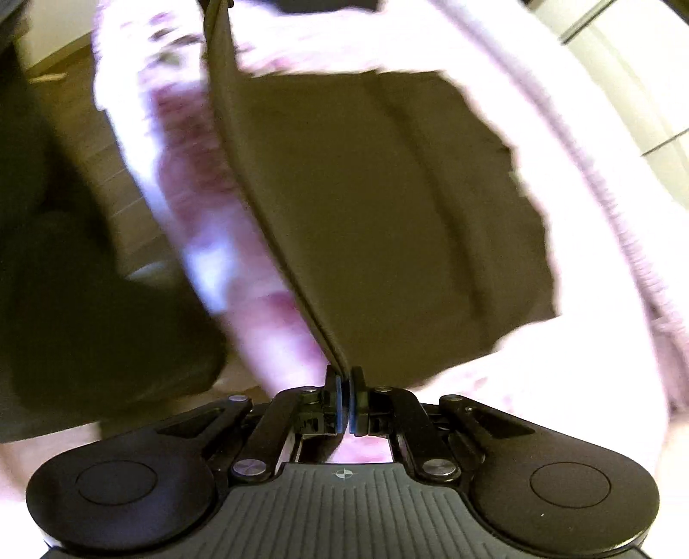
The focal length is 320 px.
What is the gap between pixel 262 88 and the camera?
0.327m

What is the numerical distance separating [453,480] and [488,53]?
2.708 ft

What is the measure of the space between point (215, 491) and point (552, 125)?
0.794m

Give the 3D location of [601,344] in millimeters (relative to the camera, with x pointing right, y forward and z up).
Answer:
(471, 420, -85)

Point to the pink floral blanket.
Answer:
[206,181]

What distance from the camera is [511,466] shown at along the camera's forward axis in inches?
2.09

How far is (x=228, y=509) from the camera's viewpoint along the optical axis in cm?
4.6

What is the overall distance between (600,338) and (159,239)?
0.979 meters

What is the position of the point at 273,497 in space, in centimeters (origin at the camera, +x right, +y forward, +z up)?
(-1.1, 5.0, -3.7)

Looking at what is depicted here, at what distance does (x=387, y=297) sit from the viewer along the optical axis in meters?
0.321

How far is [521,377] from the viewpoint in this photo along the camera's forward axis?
339 mm

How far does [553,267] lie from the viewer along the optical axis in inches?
15.76

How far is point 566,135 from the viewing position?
497 millimetres

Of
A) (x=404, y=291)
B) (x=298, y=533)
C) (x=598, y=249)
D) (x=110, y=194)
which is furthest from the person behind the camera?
(x=110, y=194)

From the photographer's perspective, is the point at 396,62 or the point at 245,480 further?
the point at 396,62

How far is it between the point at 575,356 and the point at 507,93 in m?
0.520

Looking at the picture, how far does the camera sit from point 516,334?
0.350 m

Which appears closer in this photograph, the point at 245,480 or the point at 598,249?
the point at 245,480
